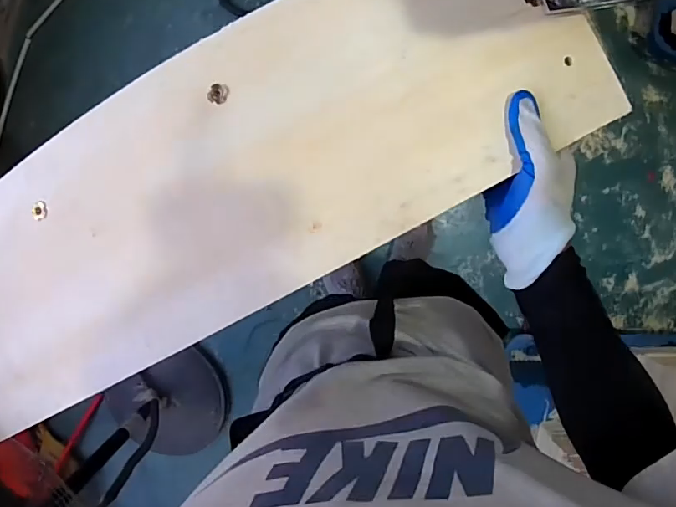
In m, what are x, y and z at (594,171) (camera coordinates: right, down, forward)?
(0.759, -0.239, 1.373)

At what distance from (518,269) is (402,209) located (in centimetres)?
10.7

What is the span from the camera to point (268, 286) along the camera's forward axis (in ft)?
1.334

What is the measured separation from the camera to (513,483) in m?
0.272

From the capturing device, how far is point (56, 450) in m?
1.486

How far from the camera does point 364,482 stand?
0.921ft

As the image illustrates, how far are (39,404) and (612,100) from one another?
601 mm

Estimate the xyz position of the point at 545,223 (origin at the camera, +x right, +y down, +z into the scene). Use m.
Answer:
(0.159, -0.022, 0.372)

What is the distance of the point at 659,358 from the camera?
112.8cm

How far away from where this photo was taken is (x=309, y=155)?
39.5cm

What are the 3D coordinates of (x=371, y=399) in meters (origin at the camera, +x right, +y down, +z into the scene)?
(0.025, 0.115, 0.391)

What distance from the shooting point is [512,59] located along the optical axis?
381 mm

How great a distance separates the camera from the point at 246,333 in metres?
1.436

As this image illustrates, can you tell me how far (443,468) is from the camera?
0.961 ft
